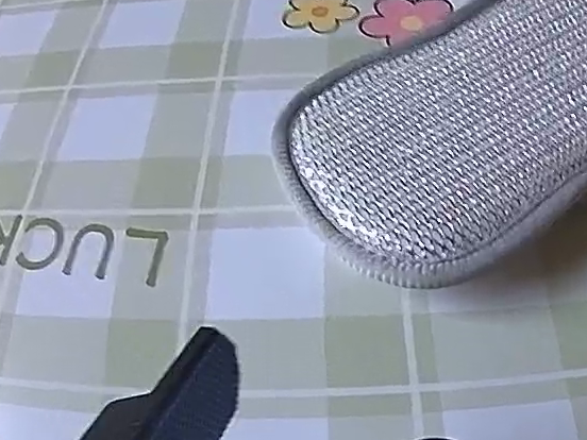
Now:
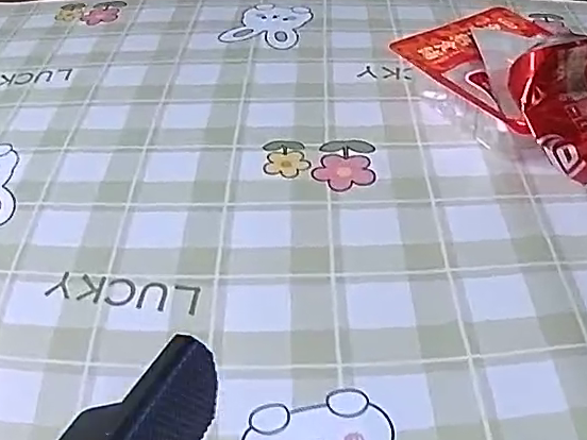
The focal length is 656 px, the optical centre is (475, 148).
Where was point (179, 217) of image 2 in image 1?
[144, 104]
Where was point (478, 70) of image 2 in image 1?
out of view
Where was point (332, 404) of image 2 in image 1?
out of view
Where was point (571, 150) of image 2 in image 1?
out of view
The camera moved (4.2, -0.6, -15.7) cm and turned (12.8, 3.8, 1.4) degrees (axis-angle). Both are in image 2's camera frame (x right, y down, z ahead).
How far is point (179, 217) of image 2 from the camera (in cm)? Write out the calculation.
Match in image 1: (144, 104)
Lens distortion: too large to triangulate
Depth: about 36.9 cm
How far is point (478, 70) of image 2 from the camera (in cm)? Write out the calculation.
Match in image 1: out of view, so can't triangulate
Depth: about 46.8 cm
